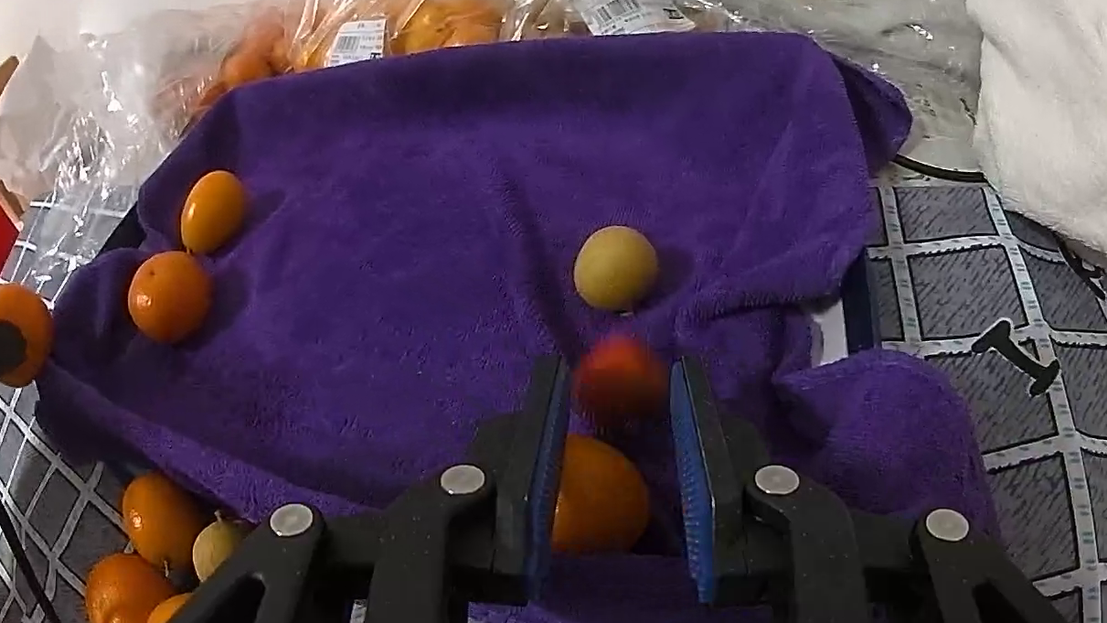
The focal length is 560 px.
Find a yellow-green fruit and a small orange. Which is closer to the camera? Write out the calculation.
Yellow-green fruit: pixel (615, 267), depth: about 16.3 cm
Small orange: pixel (597, 493), depth: about 10.8 cm
Comparison: 10.8 < 16.3
Answer: small orange
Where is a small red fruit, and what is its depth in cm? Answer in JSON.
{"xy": [617, 381], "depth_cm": 12.8}
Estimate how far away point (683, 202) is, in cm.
20.2
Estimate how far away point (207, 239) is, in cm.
21.1
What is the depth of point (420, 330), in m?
0.175
